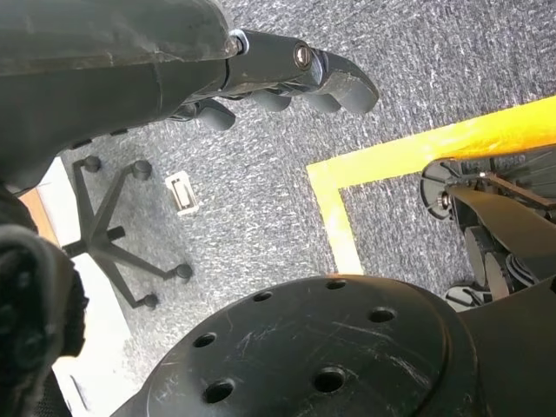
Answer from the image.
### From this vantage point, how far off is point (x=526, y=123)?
~41.0 cm

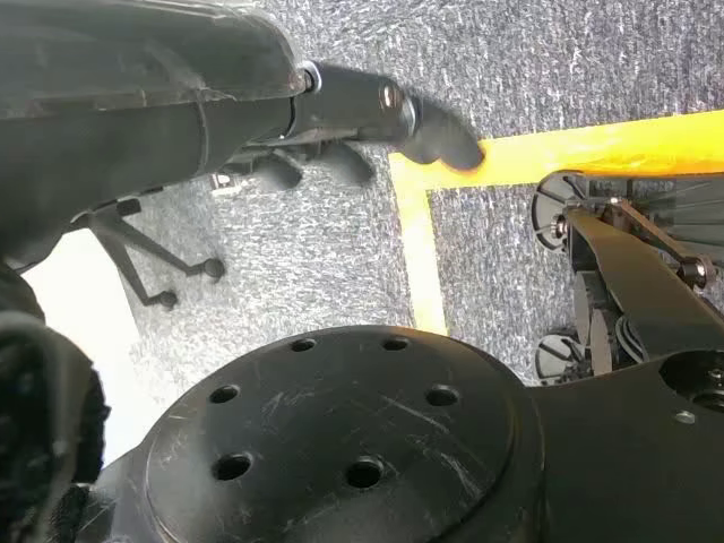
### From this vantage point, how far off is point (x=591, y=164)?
~44.8 cm

